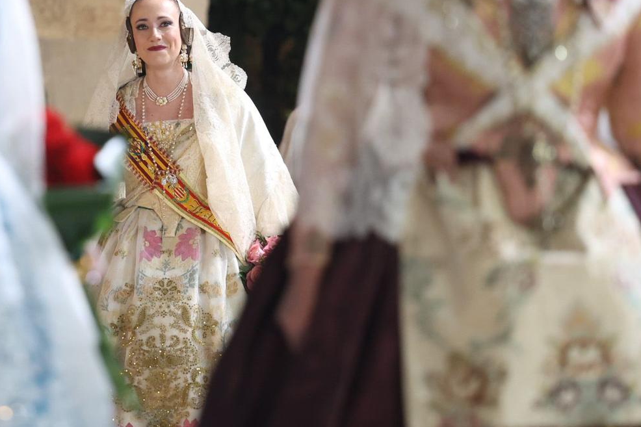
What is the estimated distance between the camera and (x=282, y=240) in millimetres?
6247

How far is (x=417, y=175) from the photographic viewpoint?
233 inches

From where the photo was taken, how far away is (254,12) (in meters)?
17.3

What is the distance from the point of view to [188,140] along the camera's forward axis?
1153 centimetres

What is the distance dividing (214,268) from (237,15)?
6253 millimetres

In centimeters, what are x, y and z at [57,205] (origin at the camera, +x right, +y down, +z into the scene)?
(-48, -2, 622)

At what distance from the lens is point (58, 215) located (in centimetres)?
624

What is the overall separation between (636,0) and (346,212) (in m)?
0.66

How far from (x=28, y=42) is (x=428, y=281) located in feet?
3.12

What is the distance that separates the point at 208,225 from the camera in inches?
449

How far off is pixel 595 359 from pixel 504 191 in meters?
0.33

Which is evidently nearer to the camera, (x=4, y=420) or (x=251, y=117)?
(x=4, y=420)

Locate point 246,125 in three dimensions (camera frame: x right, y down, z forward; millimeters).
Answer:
(-251, -301, 11621)

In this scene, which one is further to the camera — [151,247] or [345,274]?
[151,247]

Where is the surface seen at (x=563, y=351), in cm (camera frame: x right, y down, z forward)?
(41, 23, 582)

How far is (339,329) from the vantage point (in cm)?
586

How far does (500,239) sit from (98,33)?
7733 mm

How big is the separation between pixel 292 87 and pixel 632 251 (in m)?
11.9

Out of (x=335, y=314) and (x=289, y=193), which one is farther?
(x=289, y=193)

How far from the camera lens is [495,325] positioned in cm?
578

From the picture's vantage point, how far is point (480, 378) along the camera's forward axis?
227 inches
